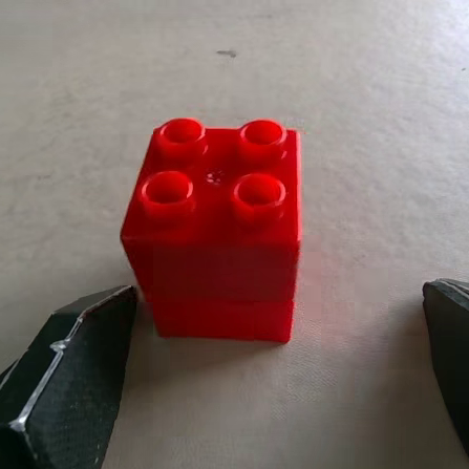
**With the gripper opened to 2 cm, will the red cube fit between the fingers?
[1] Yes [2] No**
2

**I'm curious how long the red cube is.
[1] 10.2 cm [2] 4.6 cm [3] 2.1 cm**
2

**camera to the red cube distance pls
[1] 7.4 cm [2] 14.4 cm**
1

